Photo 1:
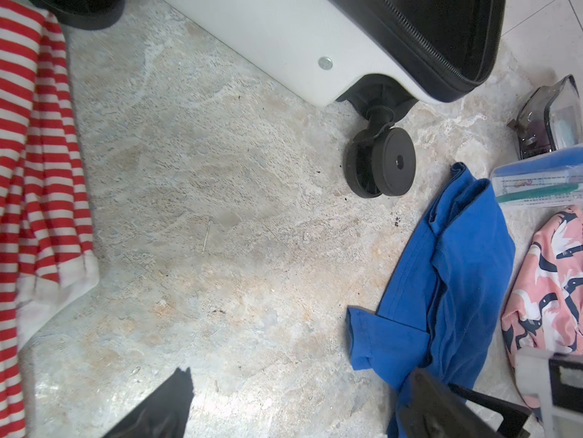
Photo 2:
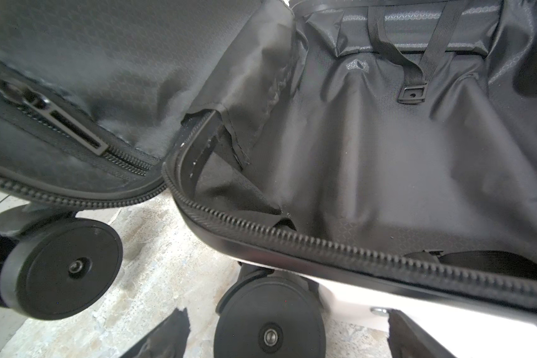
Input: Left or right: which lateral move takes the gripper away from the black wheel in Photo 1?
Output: Left.
